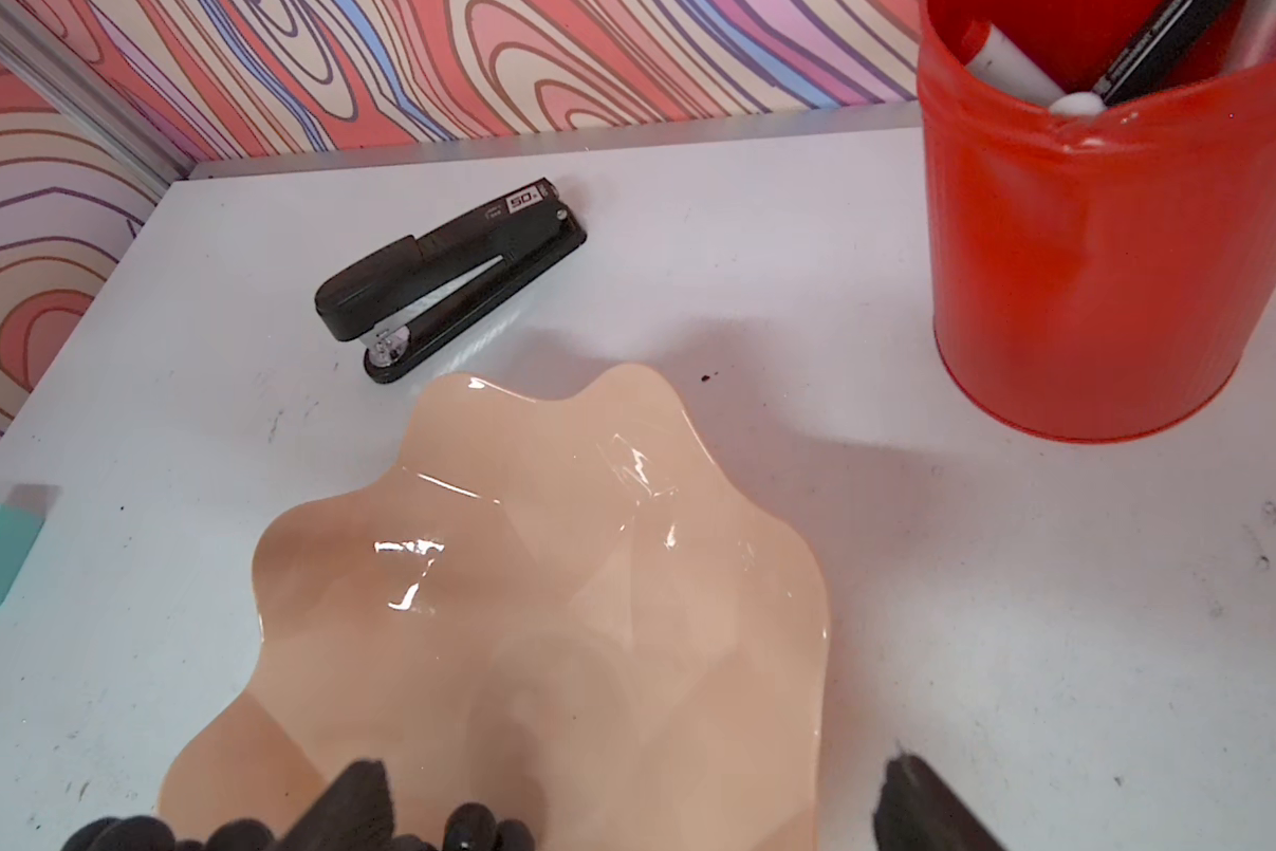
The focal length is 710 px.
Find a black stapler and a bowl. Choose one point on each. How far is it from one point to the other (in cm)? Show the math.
Black stapler: at (521, 232), depth ≈ 40.2 cm
Bowl: at (542, 615), depth ≈ 31.0 cm
Offset across the image ≈ 17.7 cm
Depth offset = 40.2 − 31.0 = 9.2 cm
Total distance = √(offset across the image² + depth offset²) = √(17.7² + 9.2²) = 19.9 cm
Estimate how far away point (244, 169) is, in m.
0.66
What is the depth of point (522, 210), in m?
0.40
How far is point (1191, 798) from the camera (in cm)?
20.9
